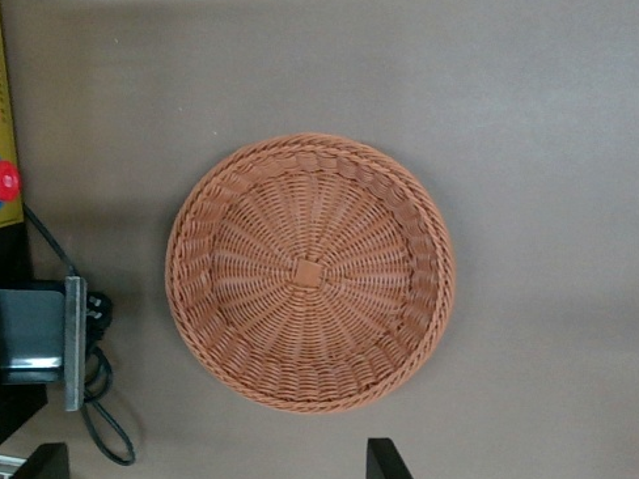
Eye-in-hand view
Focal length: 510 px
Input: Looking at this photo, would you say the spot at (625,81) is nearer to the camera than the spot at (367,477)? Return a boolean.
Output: false
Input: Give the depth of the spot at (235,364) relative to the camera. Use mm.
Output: ~553 mm
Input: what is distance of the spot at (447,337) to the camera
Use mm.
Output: ~575 mm
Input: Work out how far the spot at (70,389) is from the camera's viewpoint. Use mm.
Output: ~516 mm
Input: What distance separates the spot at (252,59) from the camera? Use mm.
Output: ~527 mm
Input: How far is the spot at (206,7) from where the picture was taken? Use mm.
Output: ~519 mm
